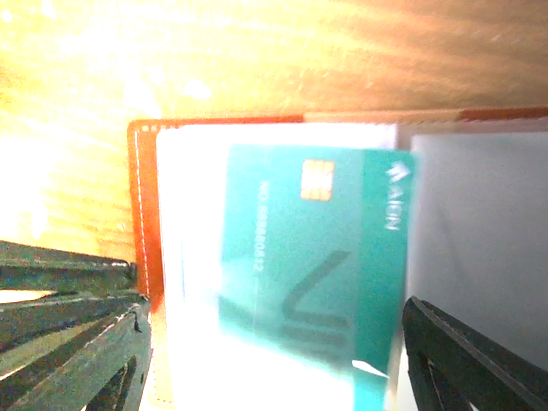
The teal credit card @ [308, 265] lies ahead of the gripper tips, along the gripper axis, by 11mm.
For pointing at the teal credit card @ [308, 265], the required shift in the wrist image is up.
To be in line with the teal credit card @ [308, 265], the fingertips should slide 9mm right.
